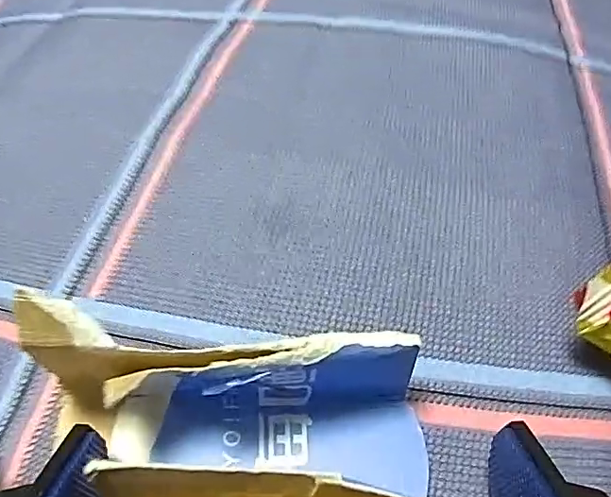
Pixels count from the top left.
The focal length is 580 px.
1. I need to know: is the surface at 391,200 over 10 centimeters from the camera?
yep
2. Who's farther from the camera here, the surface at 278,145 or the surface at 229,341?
The surface at 278,145, I'd say.
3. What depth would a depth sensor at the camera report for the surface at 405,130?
Maybe 19.3 centimeters.
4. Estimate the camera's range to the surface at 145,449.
About 11.6 centimeters from the camera.
